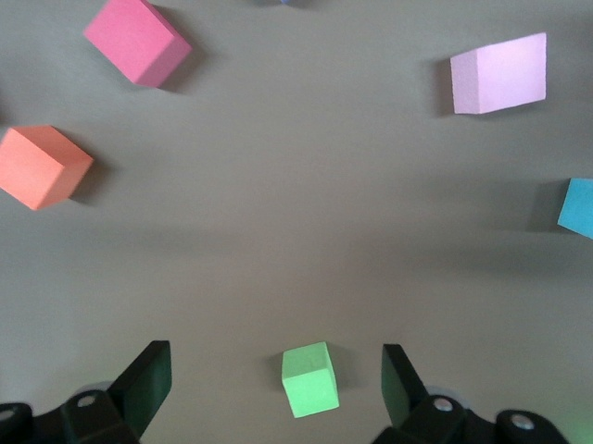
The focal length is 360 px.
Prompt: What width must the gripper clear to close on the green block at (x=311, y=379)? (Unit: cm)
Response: Just about 6.5 cm.

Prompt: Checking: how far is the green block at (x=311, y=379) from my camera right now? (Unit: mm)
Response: It's about 439 mm away.

